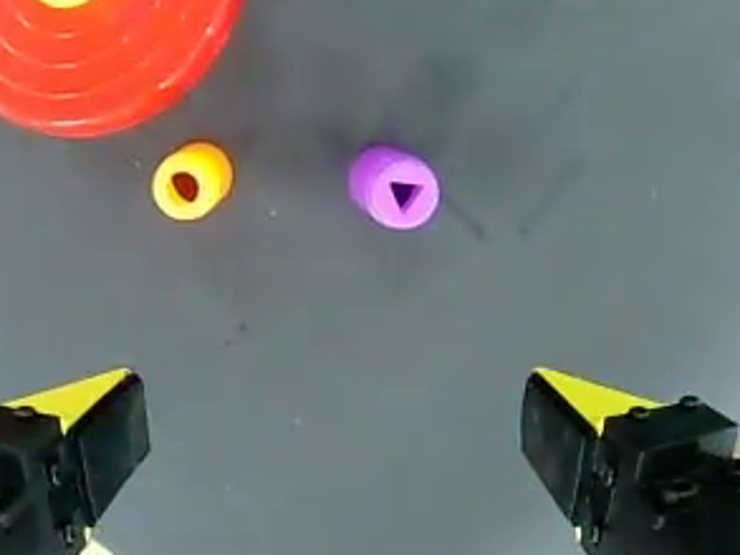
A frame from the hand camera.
- Give the depth of pixel [94, 51] relative to the camera. Give it in millimetres. Roughly is fine. Leave out the unit.
= 208
- How far away from the viewer does pixel [392, 470] sit (millimetres)? Roughly is fine. Leave out the unit.
= 329
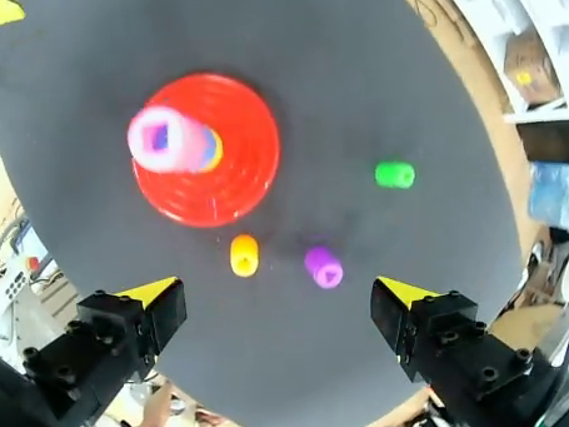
- Give the depth of pixel [165, 261] relative to the camera. Give it in millimetres. Roughly is fine. Leave out the unit.
= 307
- How far away from the viewer does pixel [156, 251] sit (millimetres)? Roughly is fine. Leave out the unit.
= 303
